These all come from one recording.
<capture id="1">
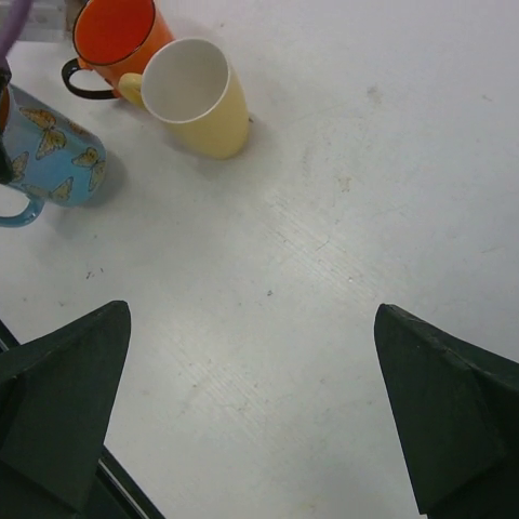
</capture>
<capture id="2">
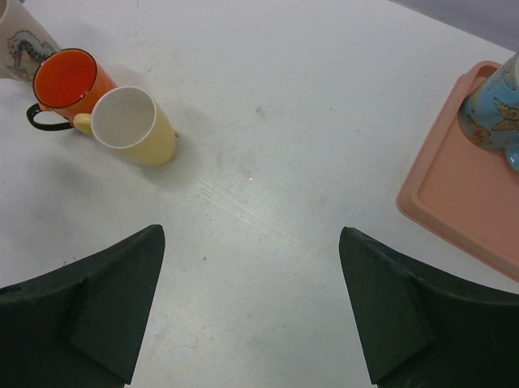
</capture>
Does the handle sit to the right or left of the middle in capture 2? left
